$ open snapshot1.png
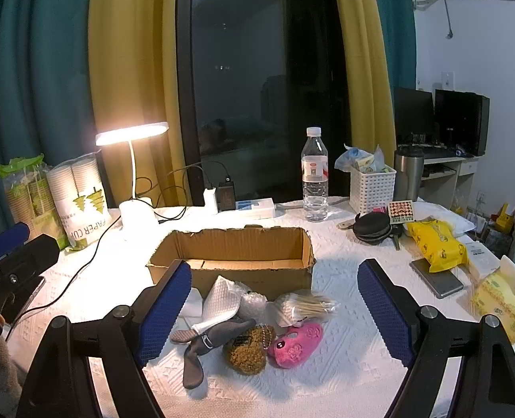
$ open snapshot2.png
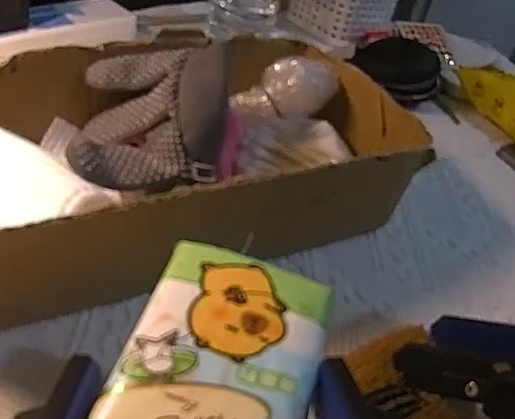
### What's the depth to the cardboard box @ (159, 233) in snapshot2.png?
The cardboard box @ (159, 233) in snapshot2.png sits about 7.2 in away.

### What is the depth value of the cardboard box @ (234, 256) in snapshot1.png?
The cardboard box @ (234, 256) in snapshot1.png sits about 18.4 in away.

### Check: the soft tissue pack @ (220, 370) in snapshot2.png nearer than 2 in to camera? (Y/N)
N

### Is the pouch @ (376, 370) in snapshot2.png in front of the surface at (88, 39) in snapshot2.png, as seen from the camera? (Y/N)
Y

